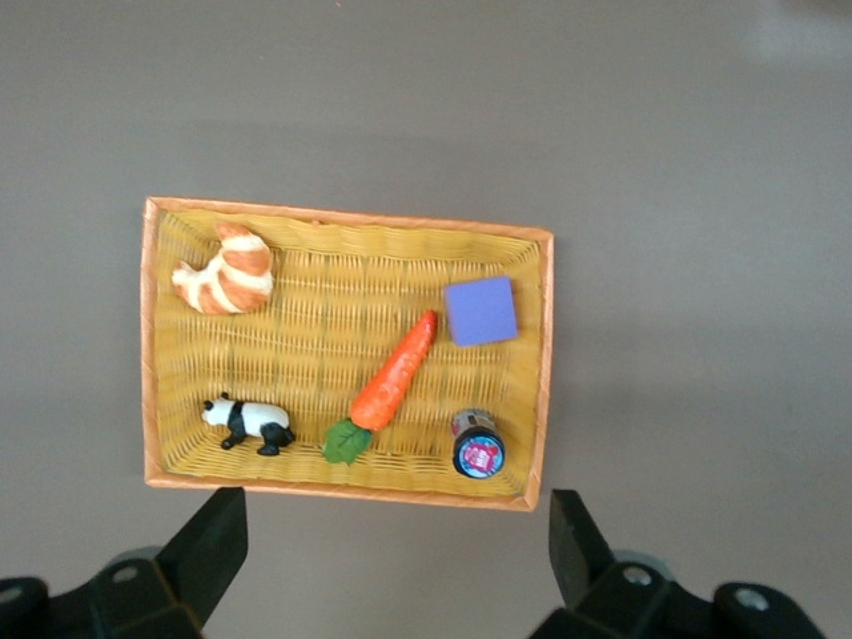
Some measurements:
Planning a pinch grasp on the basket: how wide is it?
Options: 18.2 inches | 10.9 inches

10.9 inches

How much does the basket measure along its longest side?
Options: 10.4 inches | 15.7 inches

15.7 inches

